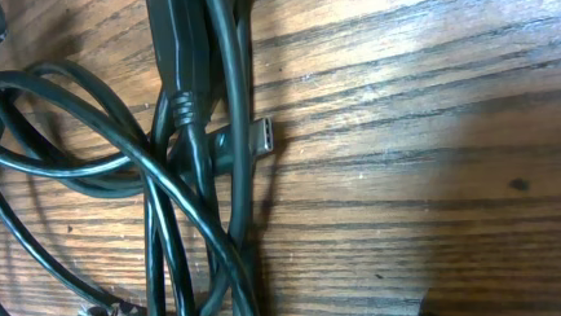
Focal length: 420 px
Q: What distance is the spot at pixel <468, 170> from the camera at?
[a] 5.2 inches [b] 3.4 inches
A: [b]
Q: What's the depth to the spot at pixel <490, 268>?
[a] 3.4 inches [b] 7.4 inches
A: [a]
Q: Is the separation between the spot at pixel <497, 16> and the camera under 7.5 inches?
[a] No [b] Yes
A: [b]
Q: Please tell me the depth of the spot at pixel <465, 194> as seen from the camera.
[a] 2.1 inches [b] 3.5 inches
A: [b]
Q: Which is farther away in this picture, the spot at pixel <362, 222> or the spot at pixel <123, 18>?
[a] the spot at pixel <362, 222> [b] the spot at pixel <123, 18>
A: [b]
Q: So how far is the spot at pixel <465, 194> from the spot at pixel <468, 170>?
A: 0.2 inches.
